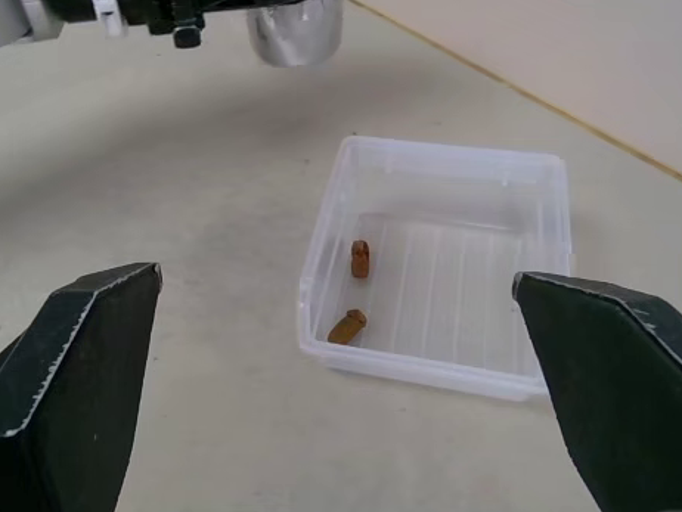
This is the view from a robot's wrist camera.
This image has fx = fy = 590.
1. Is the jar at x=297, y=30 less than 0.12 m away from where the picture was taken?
no
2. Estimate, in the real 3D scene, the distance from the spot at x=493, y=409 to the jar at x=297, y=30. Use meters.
0.191 m
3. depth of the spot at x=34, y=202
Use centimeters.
30.9 cm
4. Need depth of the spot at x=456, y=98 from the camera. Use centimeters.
35.4 cm
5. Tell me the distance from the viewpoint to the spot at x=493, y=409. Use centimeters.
24.1 cm
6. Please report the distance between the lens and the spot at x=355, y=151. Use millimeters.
301 mm
